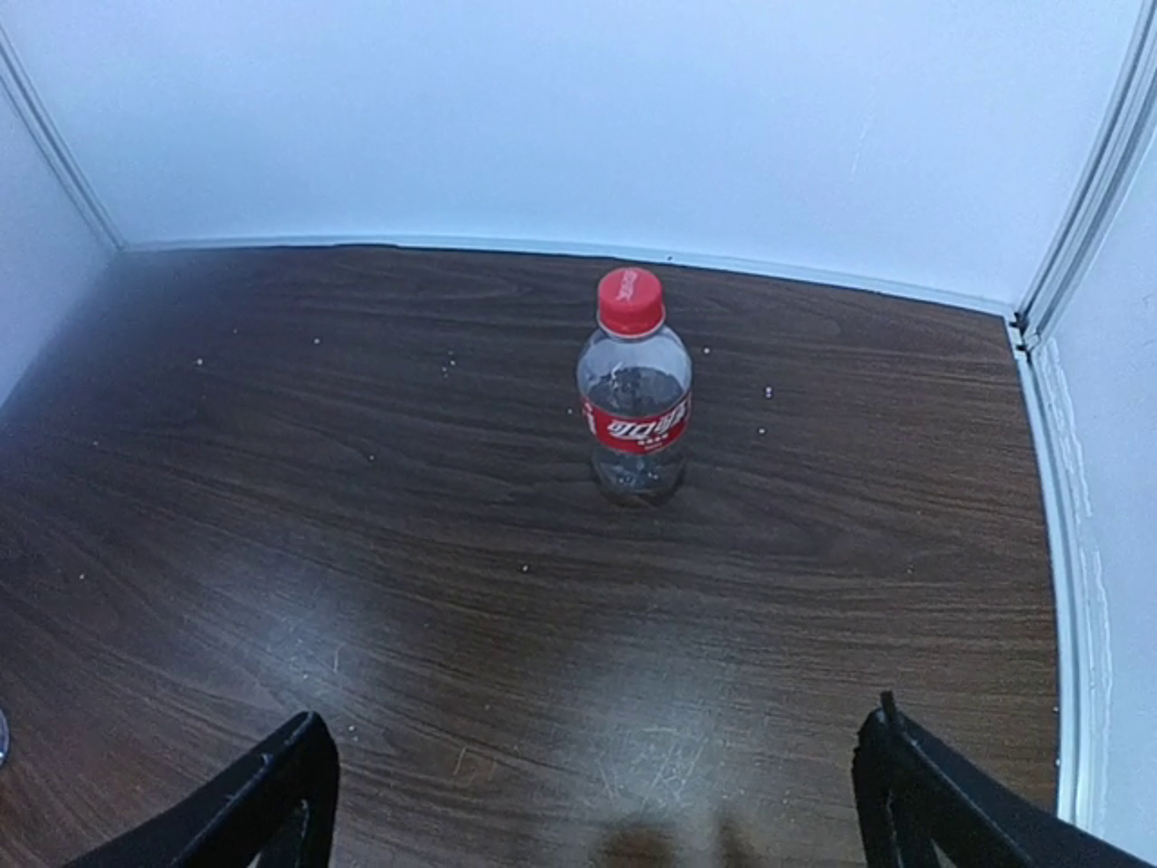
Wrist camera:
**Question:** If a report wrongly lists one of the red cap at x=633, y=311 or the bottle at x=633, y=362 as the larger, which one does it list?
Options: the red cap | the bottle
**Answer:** the red cap

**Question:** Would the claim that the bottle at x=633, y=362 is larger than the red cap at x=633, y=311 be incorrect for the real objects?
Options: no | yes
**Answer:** no

